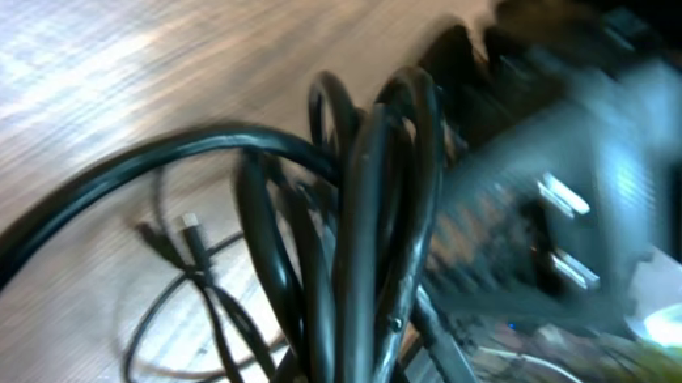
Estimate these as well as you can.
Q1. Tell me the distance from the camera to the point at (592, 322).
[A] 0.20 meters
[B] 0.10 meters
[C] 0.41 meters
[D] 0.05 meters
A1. [B] 0.10 meters

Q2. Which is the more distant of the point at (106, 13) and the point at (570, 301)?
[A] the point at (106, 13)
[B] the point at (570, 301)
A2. [A] the point at (106, 13)

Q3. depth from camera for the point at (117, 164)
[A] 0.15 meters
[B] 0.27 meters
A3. [B] 0.27 meters

